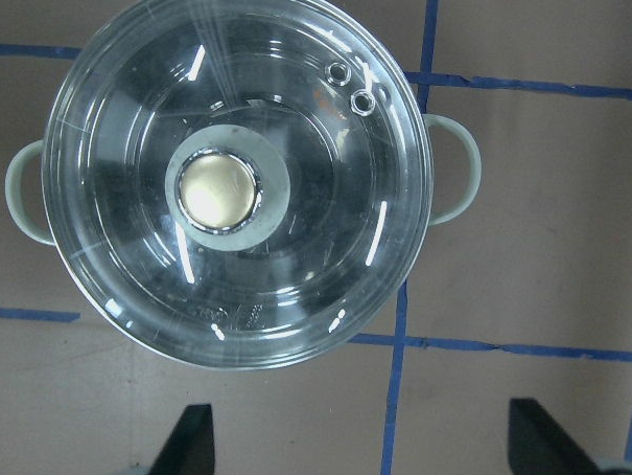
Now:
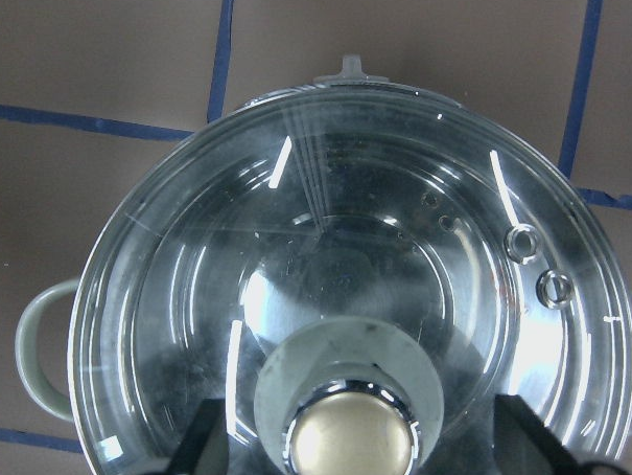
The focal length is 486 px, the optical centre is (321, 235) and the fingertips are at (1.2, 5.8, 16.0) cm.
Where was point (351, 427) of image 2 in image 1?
[215, 176]
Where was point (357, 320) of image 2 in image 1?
[226, 127]
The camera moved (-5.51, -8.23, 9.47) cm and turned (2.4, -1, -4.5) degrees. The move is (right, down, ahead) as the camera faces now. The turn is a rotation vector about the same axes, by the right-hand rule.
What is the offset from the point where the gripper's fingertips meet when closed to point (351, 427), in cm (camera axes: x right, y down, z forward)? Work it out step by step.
Same point in image 1: (215, 176)
Lens distortion: small
With the camera's turn undone = (215, 176) rotated by (-2.4, 1, 4.5) degrees = (228, 189)
Disparity in y = 189 - 427 = -238 px
Pixels from centre = 189 - 235 = -46 px
Depth = (focal length * move down - pixels from centre * move ahead) / disparity = (486 * (-8.23) - (-46) * 9.47) / (-238) = (-3999.78 - (-435.62)) / (-238) = -3564.16 / (-238) = 15.0 cm
Right of the camera = (x - centre x) * depth / focal length = (351 - 321) * 15.0 / 486 = 0.9 cm
Down from the camera = (y - centre y) * depth / focal length = (427 - 235) * 15.0 / 486 = 5.9 cm
Offset = (right, down, depth) - fingertips = (0.9, 5.9, 15.0) - (1.2, 5.8, 16.0) = (-0.3, 0.1, -1.0) cm
If I closed now, would that point be between the fingertips? yes
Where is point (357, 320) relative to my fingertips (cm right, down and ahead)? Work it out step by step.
Same point in image 1: (226, 127)
Lens distortion: small
With the camera's turn undone = (226, 127) rotated by (-2.4, 1, 4.5) degrees = (243, 142)
Disparity in y = 142 - 320 = -178 px
Pixels from centre = 142 - 235 = -93 px
Depth = (focal length * move down - pixels from centre * move ahead) / disparity = (486 * (-8.23) - (-93) * 9.47) / (-178) = (-3999.78 - (-880.71)) / (-178) = -3119.07 / (-178) = 17.5 cm
Right of the camera = (x - centre x) * depth / focal length = (357 - 321) * 17.5 / 486 = 1.3 cm
Down from the camera = (y - centre y) * depth / focal length = (320 - 235) * 17.5 / 486 = 3.1 cm
Offset = (right, down, depth) - fingertips = (1.3, 3.1, 17.5) - (1.2, 5.8, 16.0) = (0.1, -2.7, 1.5) cm
If I closed now, would that point be between the fingertips? no
